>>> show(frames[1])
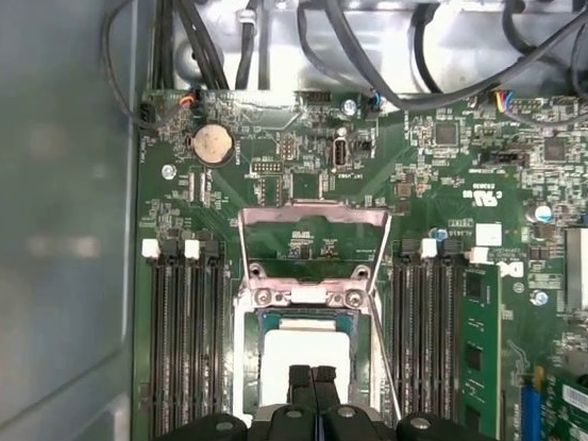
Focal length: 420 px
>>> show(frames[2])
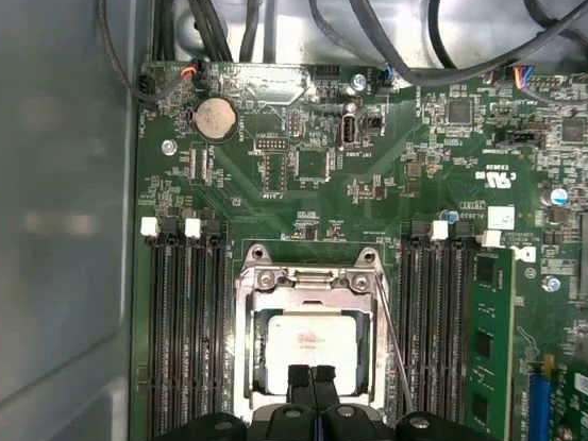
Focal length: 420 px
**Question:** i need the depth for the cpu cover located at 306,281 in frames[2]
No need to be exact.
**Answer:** It's about 206 mm away.

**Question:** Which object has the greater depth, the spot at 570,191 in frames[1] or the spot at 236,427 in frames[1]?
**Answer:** Farther: the spot at 570,191 in frames[1]

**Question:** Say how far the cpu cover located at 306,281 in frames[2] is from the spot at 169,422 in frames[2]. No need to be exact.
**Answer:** approx 99 mm

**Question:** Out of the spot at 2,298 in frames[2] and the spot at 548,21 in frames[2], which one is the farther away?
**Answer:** That's the spot at 548,21 in frames[2].

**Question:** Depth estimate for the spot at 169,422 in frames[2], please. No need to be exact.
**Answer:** Around 209 mm.

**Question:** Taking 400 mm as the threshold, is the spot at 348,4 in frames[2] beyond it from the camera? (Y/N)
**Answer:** N.

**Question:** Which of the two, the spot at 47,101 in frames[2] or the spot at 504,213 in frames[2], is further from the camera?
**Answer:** The spot at 504,213 in frames[2].

